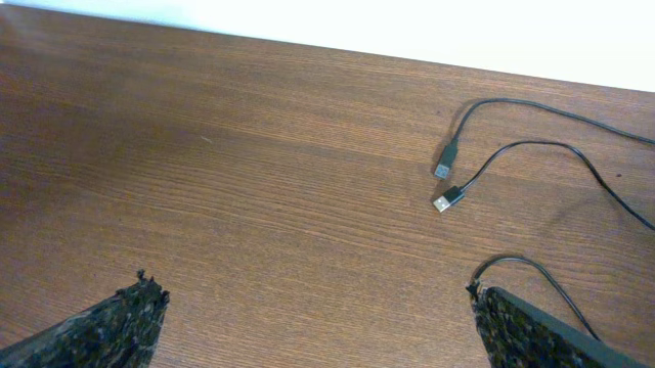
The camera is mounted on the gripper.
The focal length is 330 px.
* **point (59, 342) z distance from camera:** 6.0 centimeters
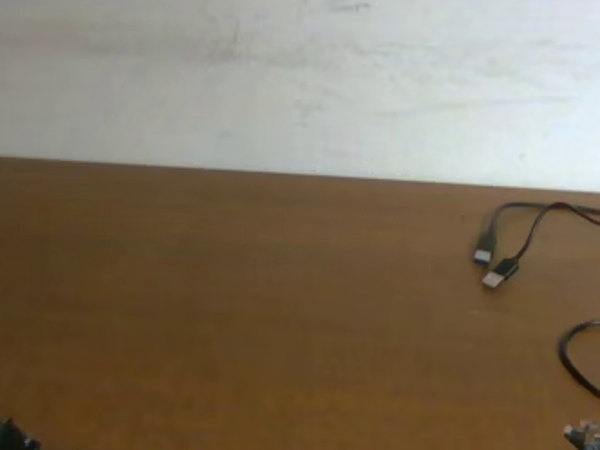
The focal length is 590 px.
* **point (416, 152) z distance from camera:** 60.8 centimeters
